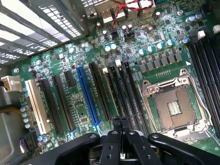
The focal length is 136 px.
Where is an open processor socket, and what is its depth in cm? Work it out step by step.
Pixel: (173, 108)
Endpoints: (168, 80), (186, 139)
Apparent size = √((186 - 168)² + (139 - 80)²) = 62 px
True size ≈ 8.7 cm
Depth = focal length × true size / apparent size = 136 × 8.7 / 62 = 19.1 cm
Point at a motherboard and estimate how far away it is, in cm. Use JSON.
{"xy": [138, 44], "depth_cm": 20.3}
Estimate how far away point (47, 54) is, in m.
0.219
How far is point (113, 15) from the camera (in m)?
0.192
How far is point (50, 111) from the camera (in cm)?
20.9
